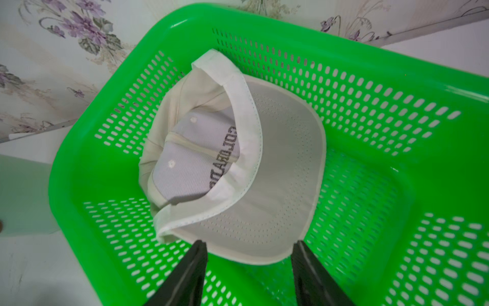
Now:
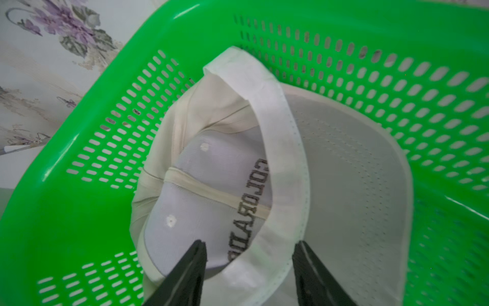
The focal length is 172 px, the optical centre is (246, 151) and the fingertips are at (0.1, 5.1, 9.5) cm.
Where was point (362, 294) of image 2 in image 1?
[292, 202]
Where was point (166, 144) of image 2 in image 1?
[164, 120]
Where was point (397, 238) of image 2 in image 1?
[316, 171]
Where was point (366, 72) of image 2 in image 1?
[302, 71]
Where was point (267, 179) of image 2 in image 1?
[236, 139]
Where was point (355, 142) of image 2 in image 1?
[291, 113]
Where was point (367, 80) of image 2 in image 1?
[304, 77]
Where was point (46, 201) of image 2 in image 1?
[82, 154]
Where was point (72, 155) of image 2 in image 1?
[99, 124]
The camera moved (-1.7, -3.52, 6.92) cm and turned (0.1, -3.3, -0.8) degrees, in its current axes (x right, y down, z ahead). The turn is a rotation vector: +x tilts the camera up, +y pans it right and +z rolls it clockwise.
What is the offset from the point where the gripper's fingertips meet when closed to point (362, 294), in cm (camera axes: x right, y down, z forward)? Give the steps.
In image 1: (292, 202)
Lens distortion: small
Without the rotation = (292, 202) rotated by (-0.1, 3.3, 0.8) degrees = (302, 204)
Parallax in y = 204 - 294 = -90 px
Pixels from centre = 204 - 151 = 53 px
Depth = (focal length · move down - pixels from centre · move ahead) / parallax = (172 · (-3.52) - 53 · 6.92) / (-90) = (-605.44 - 366.76) / (-90) = -972.2 / (-90) = 10.8 cm
Right of the camera ≈ 7.4 cm
Down from the camera ≈ 8.4 cm
Offset = (right, down, depth) - fingertips = (7.4, 8.4, 10.8) - (0.1, 5.1, 9.5) = (7.3, 3.3, 1.3) cm
Between the fingers? no
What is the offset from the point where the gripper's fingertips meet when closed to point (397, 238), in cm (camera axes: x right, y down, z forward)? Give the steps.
In image 1: (316, 171)
Lens distortion: small
Without the rotation = (316, 171) rotated by (-0.1, 3.3, 0.8) degrees = (328, 173)
Parallax in x = 328 - 397 = -69 px
Pixels from centre = 328 - 246 = 82 px
Depth = (focal length · move right - pixels from centre · move ahead) / parallax = (172 · (-1.7) - 82 · 6.92) / (-69) = (-292.4 - 567.44) / (-69) = -859.84 / (-69) = 12.5 cm
Right of the camera ≈ 11.1 cm
Down from the camera ≈ 5.8 cm
Offset = (right, down, depth) - fingertips = (11.1, 5.8, 12.5) - (0.1, 5.1, 9.5) = (11.0, 0.7, 3.0) cm
Between the fingers? no
